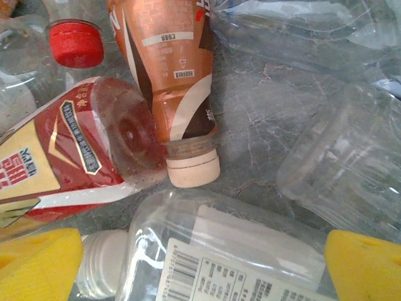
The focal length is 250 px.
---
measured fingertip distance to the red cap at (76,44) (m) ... 0.13
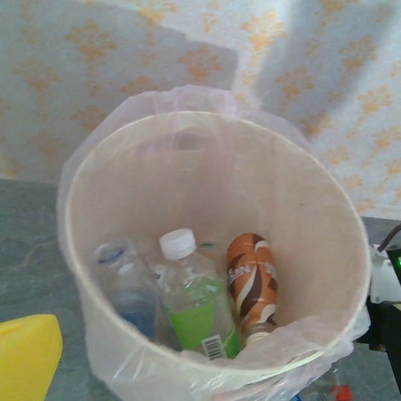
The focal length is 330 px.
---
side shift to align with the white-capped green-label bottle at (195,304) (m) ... left by 0.02
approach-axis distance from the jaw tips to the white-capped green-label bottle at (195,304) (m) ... 0.16
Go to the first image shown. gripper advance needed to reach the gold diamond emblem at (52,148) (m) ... 0.04
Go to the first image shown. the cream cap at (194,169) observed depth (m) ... 0.14
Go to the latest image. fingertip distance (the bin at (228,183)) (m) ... 0.33
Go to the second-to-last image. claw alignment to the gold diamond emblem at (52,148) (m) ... left by 0.08, up by 0.02
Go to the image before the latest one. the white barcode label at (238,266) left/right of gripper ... right
